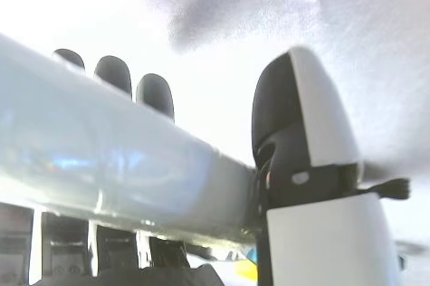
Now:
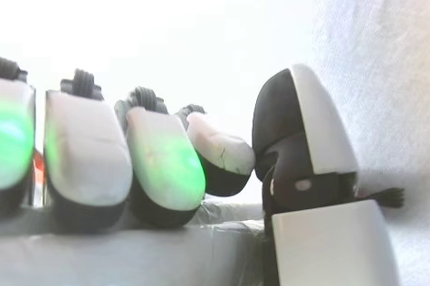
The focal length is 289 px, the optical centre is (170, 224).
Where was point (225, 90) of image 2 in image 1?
[216, 107]
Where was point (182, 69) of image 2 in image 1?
[173, 102]
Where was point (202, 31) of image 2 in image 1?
[178, 69]
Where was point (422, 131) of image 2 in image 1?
[411, 88]
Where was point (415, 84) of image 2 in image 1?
[384, 52]
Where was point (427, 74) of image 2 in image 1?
[392, 40]
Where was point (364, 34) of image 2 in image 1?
[317, 28]
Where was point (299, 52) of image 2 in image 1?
[265, 59]
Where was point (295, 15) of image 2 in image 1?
[250, 33]
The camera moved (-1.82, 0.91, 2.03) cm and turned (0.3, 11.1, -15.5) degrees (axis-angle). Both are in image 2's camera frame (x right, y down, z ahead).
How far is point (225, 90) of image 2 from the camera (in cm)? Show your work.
Match in image 1: (216, 107)
Lens distortion: small
Without the rotation = (216, 107) rotated by (-0.3, -11.1, 15.5) degrees = (189, 120)
Disparity in x = 189 - 225 = -36 px
Pixels from centre = 189 - 170 = 19 px
Depth = (focal length * move right - pixels from centre * move ahead) / disparity = (289 * (-1.82) - 19 * 2.03) / (-36) = (-525.98 - 38.57) / (-36) = -564.55 / (-36) = 15.7 cm
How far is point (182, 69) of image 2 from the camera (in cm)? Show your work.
Match in image 1: (173, 102)
Lens distortion: small
Without the rotation = (173, 102) rotated by (-0.3, -11.1, 15.5) degrees = (150, 101)
Disparity in x = 150 - 182 = -32 px
Pixels from centre = 150 - 170 = -20 px
Depth = (focal length * move right - pixels from centre * move ahead) / disparity = (289 * (-1.82) - (-20) * 2.03) / (-32) = (-525.98 - (-40.6)) / (-32) = -485.38 / (-32) = 15.2 cm
